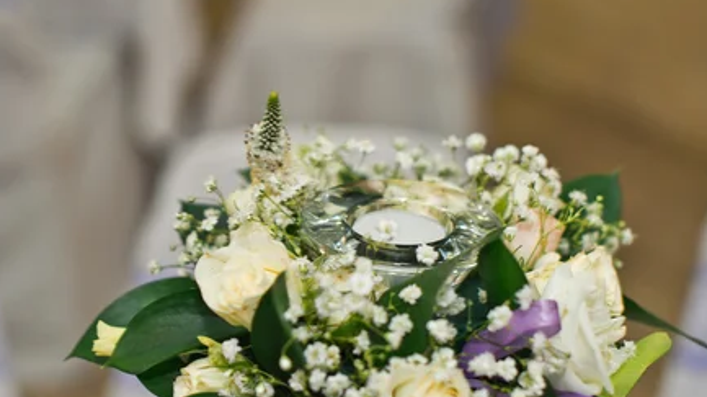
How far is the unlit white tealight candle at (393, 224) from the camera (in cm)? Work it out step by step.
Edge pixels: (352, 224), (446, 236)
Physical span ≈ 3.7 cm
Apparent span = √((446 − 352)² + (236 − 224)²) = 95 px
Focal length ≈ 2390 px
Distance from the camera = focal length × physical span / apparent span = 2390 × 3.7 / 95 = 93.1 cm
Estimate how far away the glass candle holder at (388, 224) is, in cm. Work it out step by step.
Edge pixels: (301, 226), (500, 226)
Physical span ≈ 7.8 cm
Apparent span = 500 − 301 = 199 px
Distance from the camera = focal length × physical span / apparent span = 2390 × 7.8 / 199 = 93.7 cm
